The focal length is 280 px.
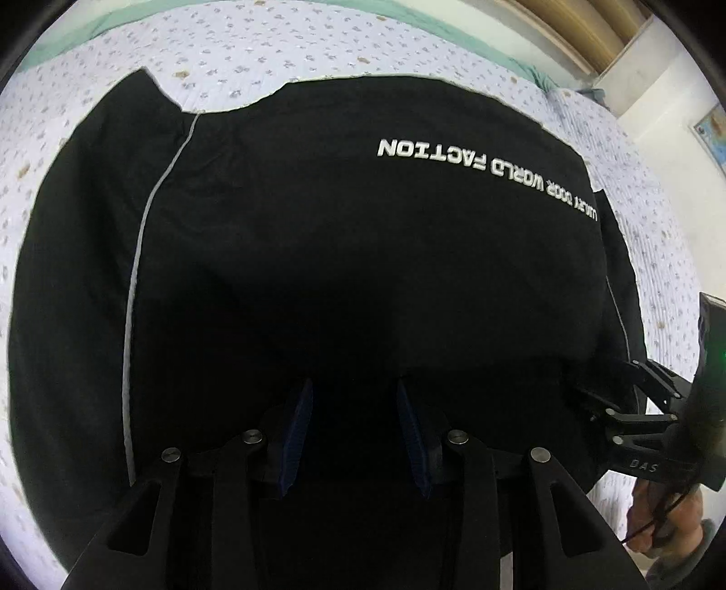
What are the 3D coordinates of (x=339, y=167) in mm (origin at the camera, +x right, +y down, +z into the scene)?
(-9, -70, 128)

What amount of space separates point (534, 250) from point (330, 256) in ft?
0.370

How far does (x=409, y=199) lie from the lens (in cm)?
12.8

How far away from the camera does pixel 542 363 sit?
0.425ft

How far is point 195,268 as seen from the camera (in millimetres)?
115

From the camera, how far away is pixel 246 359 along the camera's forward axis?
11.1cm

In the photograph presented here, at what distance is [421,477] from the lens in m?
0.071

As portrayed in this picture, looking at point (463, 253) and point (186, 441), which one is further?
point (463, 253)

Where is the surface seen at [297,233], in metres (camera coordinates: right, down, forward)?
(-0.027, -0.034, 0.123)

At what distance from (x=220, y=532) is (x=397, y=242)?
4.90 inches

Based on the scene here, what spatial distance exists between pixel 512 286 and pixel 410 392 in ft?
0.258

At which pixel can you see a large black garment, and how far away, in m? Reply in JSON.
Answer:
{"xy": [363, 253], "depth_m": 0.123}

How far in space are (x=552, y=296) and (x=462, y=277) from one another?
0.063 m

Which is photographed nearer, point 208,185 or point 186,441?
point 186,441

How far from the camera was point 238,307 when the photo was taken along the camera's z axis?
11.6 centimetres

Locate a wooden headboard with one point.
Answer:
(585, 32)

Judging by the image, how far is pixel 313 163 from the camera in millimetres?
128

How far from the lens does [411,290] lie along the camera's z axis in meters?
0.123
